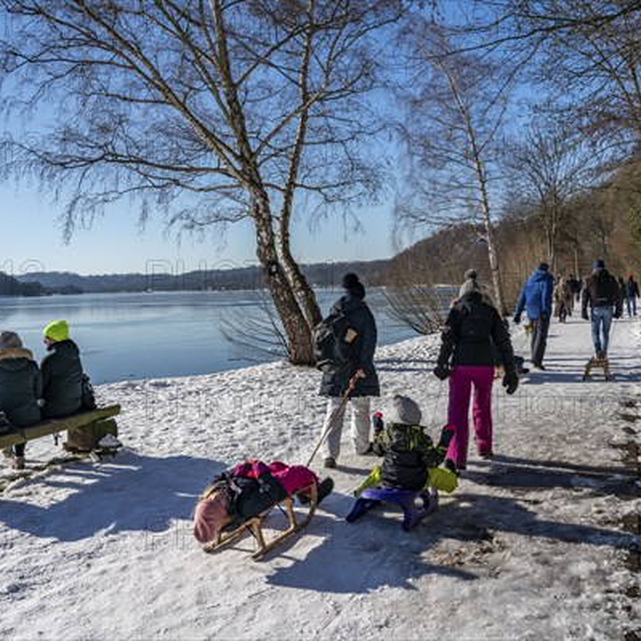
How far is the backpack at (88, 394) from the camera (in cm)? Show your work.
Edges: (86, 374), (87, 410)
Actual size ≈ 39.6 cm
Size in pixels = sqrt((87 - 86)^2 + (410 - 374)^2) = 36 px
Focal length ≈ 640 px
Distance = focal length * actual size / size in pixels = 640 * 39.6 / 36 = 704.0 cm
